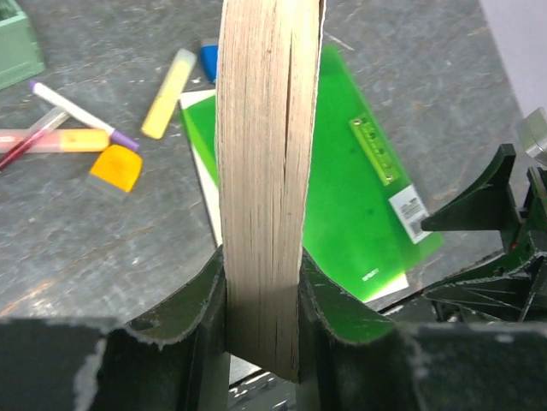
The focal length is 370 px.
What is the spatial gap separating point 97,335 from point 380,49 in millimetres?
638

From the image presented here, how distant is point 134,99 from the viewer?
41.9cm

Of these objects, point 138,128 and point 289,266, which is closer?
point 289,266

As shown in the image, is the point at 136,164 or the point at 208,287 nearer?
the point at 208,287

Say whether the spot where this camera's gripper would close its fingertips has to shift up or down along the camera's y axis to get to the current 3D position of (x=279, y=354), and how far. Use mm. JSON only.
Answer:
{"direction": "down", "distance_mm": 27}

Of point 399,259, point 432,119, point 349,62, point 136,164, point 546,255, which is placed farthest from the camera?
point 432,119

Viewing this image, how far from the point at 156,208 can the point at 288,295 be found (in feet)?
1.073

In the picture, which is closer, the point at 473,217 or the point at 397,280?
the point at 473,217

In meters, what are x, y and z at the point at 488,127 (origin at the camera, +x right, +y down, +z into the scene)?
(0.380, -0.138, 0.655)

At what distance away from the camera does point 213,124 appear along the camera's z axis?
1.459 feet

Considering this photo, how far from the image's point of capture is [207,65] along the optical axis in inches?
17.53

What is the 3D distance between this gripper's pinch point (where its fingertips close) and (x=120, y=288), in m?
0.285

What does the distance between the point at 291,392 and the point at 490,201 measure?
303 mm

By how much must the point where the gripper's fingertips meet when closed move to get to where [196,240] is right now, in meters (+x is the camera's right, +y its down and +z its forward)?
(-0.084, 0.020, 0.269)

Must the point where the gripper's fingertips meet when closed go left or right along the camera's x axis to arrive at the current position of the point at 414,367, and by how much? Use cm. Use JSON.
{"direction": "right", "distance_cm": 1.7}

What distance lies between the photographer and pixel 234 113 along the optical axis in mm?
99

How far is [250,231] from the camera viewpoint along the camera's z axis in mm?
107

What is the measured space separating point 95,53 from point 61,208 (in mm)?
180

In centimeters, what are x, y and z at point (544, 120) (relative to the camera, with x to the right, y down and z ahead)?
(20.0, -6.3, 27.3)

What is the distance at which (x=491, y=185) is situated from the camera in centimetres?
36.4

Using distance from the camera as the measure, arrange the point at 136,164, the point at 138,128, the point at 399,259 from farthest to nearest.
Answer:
the point at 399,259 > the point at 138,128 > the point at 136,164

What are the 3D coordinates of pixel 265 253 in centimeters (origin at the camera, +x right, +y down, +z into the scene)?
(-0.2, 1.4, 10.8)

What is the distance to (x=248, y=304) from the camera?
0.370 feet

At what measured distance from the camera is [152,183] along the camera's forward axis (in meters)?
0.411

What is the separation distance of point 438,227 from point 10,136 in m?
0.452

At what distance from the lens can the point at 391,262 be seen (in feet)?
1.602

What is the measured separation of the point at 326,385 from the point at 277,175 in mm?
54
